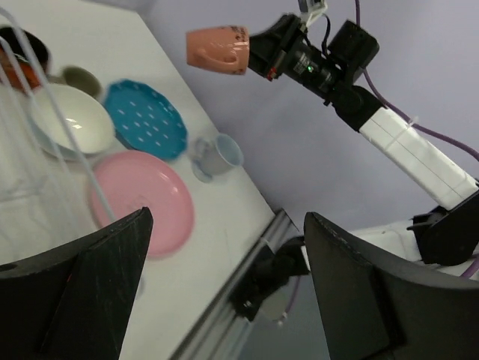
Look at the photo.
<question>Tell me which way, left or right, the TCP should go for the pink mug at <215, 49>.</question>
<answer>left</answer>
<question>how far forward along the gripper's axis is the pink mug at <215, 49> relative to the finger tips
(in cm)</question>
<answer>32.4 cm</answer>
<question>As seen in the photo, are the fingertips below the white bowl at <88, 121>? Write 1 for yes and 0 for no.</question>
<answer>1</answer>
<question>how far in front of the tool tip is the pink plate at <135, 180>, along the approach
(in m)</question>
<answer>0.256 m</answer>
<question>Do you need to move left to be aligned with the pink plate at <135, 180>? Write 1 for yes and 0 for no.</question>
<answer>1</answer>
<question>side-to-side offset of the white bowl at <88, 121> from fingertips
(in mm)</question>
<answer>left by 244 mm</answer>
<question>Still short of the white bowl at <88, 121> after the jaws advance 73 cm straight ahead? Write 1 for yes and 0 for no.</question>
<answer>0</answer>
